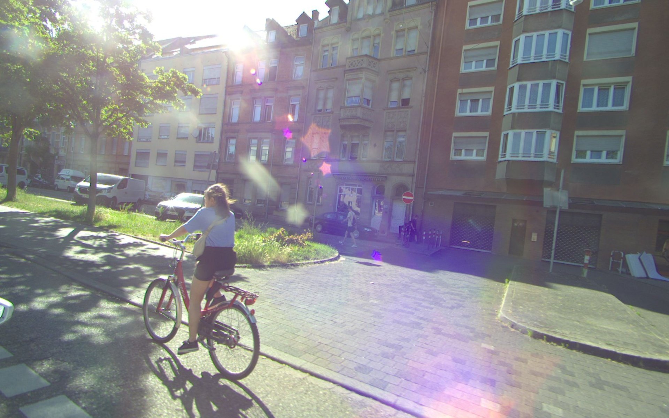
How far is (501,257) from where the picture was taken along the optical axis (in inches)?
748

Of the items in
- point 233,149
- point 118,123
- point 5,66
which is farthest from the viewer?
point 233,149

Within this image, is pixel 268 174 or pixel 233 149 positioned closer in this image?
pixel 268 174

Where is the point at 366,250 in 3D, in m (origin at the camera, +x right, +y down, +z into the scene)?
(1.38, 1.40, 15.46)

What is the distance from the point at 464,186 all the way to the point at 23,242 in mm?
20544

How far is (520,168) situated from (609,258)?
20.5 feet

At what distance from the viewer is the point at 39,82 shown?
32.7ft

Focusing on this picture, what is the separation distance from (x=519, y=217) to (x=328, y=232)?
39.4ft

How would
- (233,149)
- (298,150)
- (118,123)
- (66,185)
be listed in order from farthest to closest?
1. (66,185)
2. (233,149)
3. (298,150)
4. (118,123)

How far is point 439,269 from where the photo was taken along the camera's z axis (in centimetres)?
1195

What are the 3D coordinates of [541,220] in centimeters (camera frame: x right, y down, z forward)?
(1163, 12, 1944)

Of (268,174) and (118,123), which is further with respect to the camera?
(268,174)

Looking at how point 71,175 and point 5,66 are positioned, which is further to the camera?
point 71,175

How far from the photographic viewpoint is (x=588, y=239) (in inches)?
805

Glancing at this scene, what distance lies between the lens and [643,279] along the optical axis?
15.6m

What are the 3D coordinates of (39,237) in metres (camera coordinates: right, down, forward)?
(-7.48, 0.47, 8.67)

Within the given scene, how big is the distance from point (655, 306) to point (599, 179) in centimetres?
1106

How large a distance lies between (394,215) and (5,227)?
19.9m

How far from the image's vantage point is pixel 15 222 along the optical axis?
10481mm

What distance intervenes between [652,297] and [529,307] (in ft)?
24.1

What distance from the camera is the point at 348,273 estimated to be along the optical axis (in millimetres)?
9052

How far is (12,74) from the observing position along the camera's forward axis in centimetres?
1169

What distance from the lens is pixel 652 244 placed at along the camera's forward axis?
17093 millimetres
